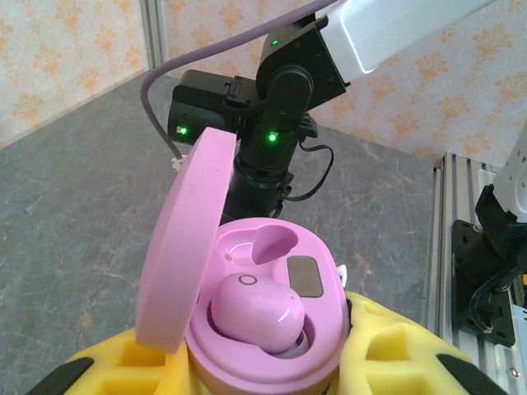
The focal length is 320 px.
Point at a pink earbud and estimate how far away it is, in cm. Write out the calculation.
Position in the image: (258, 312)
Endpoints: (215, 294), (302, 328)
Apparent size = sqrt((302 - 215)^2 + (328 - 294)^2) = 93 px
Real size: about 2.0 cm
Depth = focal length * real size / apparent size = 320 * 2.0 / 93 = 6.9 cm
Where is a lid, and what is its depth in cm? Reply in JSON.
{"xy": [184, 238], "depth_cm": 5.1}
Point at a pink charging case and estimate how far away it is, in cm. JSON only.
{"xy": [193, 254], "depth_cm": 5.0}
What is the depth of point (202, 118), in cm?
29.8
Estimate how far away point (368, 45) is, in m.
0.24
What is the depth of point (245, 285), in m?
0.07
